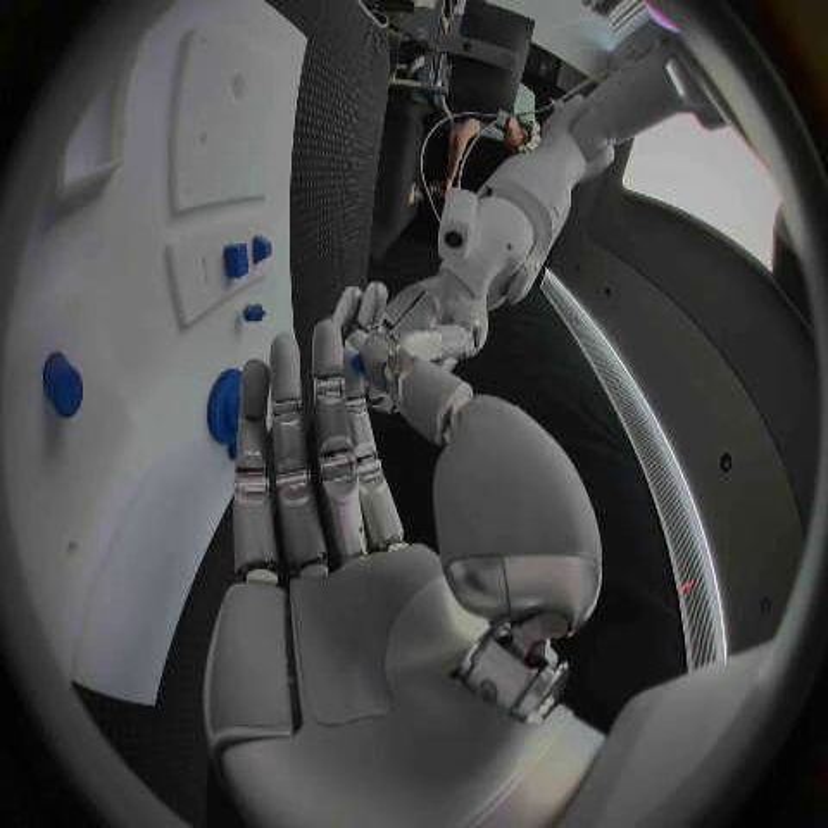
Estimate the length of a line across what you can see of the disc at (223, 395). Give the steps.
Actual span ≈ 5.7 cm
Edge pixels: (220, 443), (226, 369)
Span in the image = √((226 − 220)² + (443 − 369)²) = 74 px
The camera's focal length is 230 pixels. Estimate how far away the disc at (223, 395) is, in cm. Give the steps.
Distance from the camera = focal length × actual span / span in the image = 230 × 5.7 / 74 = 17.7 cm
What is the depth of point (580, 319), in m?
1.92
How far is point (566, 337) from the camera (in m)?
1.91
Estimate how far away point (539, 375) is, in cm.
139.6
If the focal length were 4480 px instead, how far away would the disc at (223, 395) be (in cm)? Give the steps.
Distance from the camera = focal length × actual span / span in the image = 4480 × 5.7 / 74 = 345.1 cm
